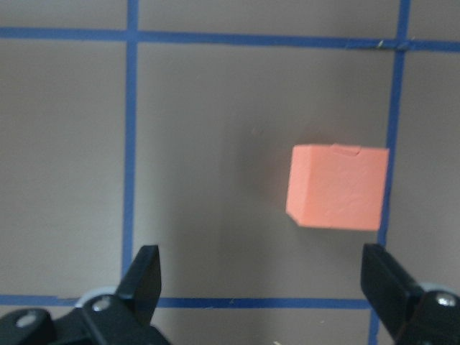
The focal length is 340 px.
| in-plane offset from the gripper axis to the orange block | Right 2.4 inches, up 0.5 inches. |
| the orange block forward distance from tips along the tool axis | 3.8 inches. |
